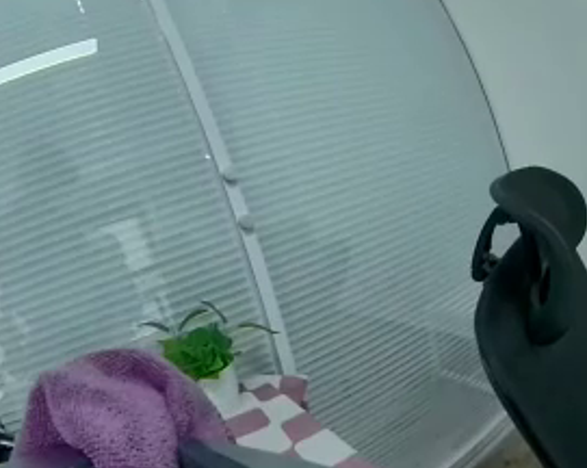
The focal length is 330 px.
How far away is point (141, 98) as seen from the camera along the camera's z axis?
0.658 m

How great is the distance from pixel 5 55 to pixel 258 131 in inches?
24.53

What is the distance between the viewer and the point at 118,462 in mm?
63

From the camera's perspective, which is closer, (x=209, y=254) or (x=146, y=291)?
(x=146, y=291)

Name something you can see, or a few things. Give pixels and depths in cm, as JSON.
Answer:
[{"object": "purple cloth", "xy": [118, 443], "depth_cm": 6.5}]

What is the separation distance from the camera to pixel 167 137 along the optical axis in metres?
0.679

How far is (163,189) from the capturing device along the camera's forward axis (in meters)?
0.664

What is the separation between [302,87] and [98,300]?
0.722m

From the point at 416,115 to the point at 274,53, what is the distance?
48.8 centimetres

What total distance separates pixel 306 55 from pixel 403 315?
2.446ft

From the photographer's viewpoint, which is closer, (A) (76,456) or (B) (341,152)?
(A) (76,456)

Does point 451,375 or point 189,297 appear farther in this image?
point 451,375

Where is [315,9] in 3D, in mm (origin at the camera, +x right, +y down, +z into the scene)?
(106, -650, 931)

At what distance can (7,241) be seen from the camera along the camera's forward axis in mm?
484

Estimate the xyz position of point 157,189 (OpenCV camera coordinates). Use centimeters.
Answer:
(-28.1, -10.1, 65.6)

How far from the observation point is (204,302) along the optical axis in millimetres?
687

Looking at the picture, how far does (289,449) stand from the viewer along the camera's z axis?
0.435 metres

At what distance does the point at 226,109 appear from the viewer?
74.7 cm
